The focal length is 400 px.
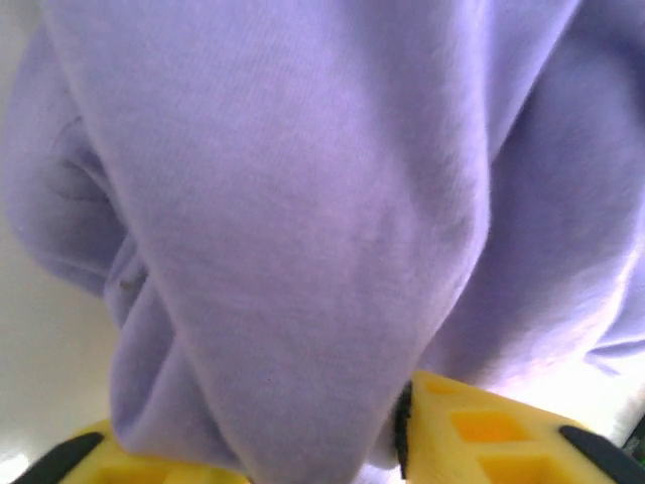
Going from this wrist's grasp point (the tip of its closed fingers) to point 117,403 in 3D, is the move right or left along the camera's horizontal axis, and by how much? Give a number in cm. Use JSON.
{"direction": "left", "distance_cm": 3.5}

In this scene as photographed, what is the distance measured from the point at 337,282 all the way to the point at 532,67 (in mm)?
57

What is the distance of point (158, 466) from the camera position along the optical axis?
0.192ft

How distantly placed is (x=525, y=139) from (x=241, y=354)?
75mm

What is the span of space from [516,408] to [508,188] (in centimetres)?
4.7

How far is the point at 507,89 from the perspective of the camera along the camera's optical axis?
7.6cm

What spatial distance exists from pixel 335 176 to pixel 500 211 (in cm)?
4.8

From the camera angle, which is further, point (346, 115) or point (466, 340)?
point (466, 340)

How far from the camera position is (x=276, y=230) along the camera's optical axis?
61mm

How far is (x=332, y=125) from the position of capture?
6.3 centimetres

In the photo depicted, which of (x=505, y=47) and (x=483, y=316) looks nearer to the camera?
(x=505, y=47)

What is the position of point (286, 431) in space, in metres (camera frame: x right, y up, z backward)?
(-0.006, -0.030, -0.063)

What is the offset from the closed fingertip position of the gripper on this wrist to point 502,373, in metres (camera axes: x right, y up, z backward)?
(0.043, 0.002, -0.004)

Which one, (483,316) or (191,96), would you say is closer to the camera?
(191,96)

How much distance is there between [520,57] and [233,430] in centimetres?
8.4

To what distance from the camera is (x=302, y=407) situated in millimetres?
63

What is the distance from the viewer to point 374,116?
0.213 ft

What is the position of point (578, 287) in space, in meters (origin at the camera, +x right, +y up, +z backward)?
(0.059, -0.011, -0.091)

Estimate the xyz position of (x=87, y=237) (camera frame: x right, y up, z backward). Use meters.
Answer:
(-0.047, 0.001, -0.078)

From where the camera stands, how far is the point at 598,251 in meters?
0.089

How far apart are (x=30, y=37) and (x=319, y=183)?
5.8 centimetres

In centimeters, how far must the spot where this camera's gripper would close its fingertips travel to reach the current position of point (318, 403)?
3.1

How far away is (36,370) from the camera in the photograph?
79 mm

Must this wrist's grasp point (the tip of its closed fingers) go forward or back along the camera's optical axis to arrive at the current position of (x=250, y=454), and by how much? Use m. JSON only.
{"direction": "back", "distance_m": 0.032}

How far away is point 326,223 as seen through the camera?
0.064 m
